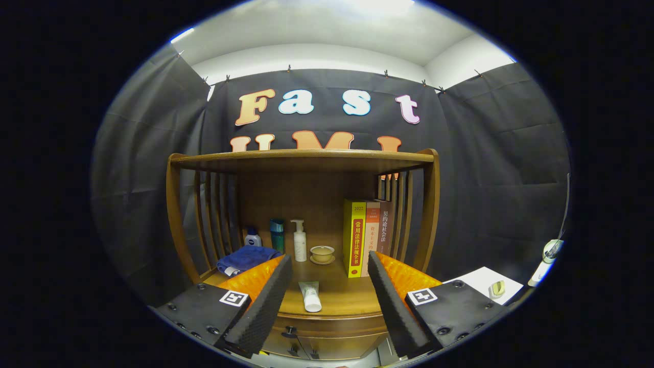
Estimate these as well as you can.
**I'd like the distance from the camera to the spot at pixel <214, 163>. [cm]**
~31.4 cm

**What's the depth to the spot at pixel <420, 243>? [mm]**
~294 mm

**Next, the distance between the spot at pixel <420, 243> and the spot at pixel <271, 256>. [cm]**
~41.5 cm

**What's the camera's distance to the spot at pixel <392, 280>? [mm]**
~92 mm

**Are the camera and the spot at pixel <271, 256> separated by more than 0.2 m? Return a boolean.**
True

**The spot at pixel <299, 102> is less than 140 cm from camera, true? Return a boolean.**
True

